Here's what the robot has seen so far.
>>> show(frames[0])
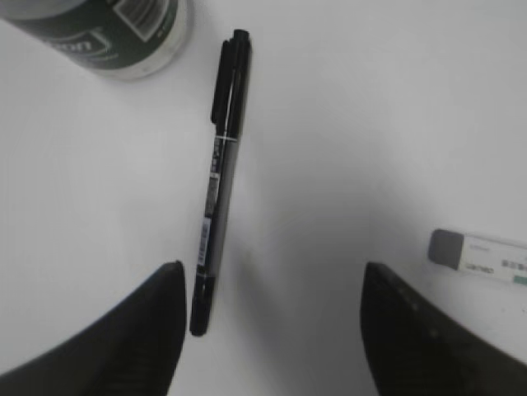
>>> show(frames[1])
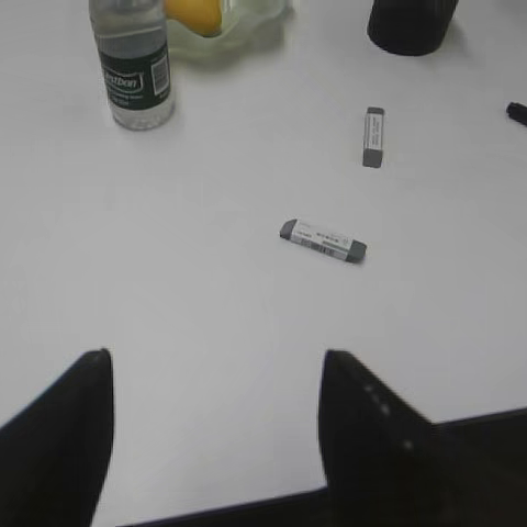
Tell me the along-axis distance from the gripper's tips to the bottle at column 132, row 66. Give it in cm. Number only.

35.8

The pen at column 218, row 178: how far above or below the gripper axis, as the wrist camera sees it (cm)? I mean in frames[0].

1.3 up

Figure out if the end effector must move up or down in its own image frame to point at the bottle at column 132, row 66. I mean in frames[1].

up

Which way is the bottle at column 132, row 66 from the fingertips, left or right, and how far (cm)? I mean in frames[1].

6.2 to the left

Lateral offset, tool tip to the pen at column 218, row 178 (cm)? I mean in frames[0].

2.3 to the left

